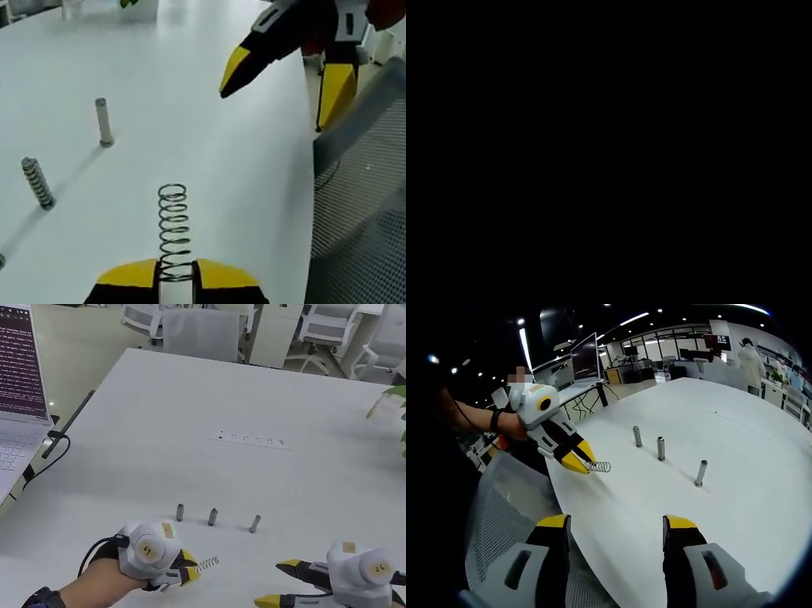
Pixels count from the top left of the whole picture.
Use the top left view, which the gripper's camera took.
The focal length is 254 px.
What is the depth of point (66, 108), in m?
0.345
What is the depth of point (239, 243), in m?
0.202
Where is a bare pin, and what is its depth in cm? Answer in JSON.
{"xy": [105, 123], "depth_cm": 27.0}
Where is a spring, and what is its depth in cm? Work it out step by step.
Location: (176, 230)
Edges: (158, 232), (188, 232)
Size in the image = 188 - 158 = 30 px
Real size ≈ 2.6 cm
Depth = focal length * real size / size in the image = 254 * 2.6 / 30 = 22.0 cm
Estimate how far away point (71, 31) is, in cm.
67.9
